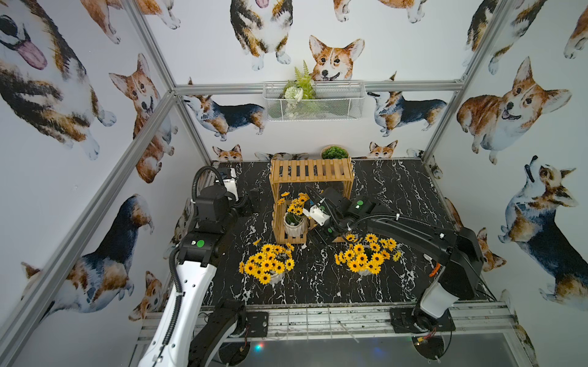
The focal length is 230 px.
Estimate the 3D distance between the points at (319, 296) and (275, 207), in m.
0.355
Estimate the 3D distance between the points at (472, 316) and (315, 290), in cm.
53.9
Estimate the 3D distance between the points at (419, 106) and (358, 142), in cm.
32.0
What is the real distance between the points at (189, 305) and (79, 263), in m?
0.360
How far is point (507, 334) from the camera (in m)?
0.736
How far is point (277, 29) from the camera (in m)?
0.799
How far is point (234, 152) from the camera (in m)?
1.232
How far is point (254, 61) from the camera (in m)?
0.877
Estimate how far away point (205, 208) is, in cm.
48.3
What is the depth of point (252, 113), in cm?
105.5
